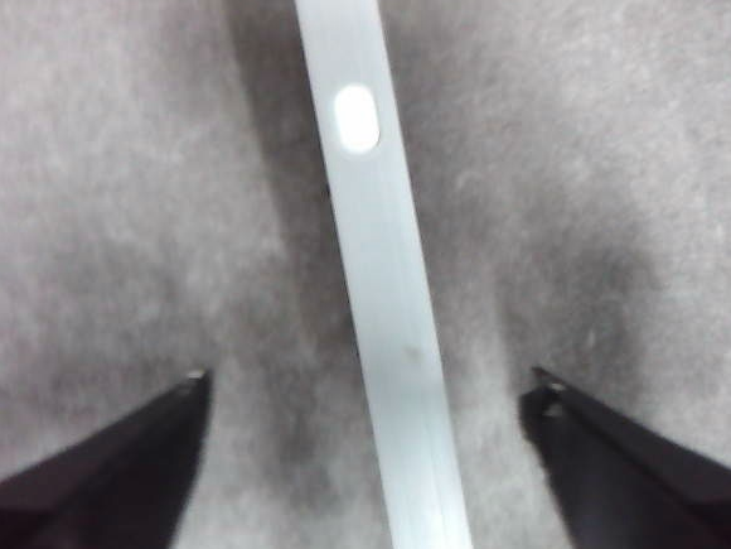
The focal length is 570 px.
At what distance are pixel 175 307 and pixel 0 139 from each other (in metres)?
0.06

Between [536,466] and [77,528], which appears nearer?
[77,528]

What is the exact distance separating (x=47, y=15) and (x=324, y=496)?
141mm

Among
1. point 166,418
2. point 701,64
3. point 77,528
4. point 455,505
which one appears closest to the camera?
point 77,528

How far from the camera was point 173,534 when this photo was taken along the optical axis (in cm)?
11.1

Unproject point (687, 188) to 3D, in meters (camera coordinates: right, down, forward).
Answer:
(0.084, -0.022, 0.150)

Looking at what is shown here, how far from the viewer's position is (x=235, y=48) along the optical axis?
0.15 meters

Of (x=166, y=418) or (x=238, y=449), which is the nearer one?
(x=166, y=418)

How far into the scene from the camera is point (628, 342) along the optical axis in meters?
0.15

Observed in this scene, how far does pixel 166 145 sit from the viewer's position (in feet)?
0.48

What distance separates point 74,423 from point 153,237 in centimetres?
4.8

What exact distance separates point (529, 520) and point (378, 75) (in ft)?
0.38

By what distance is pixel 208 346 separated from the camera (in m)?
0.14

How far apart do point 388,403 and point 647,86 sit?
0.353 feet

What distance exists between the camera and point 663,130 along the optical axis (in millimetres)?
151

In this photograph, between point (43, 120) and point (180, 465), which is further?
point (43, 120)

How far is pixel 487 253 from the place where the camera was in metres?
0.15

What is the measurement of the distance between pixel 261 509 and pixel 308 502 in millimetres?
11

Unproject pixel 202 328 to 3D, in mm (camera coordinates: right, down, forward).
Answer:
(-40, 13, 142)

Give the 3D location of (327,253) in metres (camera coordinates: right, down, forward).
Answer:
(-0.010, -0.005, 0.145)

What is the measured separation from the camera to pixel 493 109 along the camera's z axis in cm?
15.0

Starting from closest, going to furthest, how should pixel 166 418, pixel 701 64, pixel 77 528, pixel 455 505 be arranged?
1. pixel 77 528
2. pixel 166 418
3. pixel 455 505
4. pixel 701 64

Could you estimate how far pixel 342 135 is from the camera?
0.448ft
